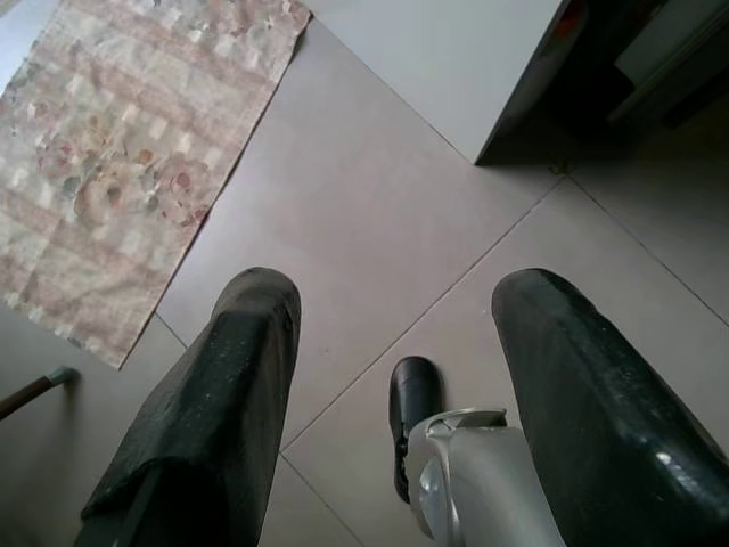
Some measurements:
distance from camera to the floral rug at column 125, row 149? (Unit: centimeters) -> 70.3 cm
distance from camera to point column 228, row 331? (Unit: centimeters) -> 6.9 cm
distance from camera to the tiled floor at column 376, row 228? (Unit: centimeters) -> 67.2 cm
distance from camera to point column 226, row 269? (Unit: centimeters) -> 68.2 cm
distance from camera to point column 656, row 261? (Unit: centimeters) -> 64.5 cm
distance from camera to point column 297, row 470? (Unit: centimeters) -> 65.9 cm
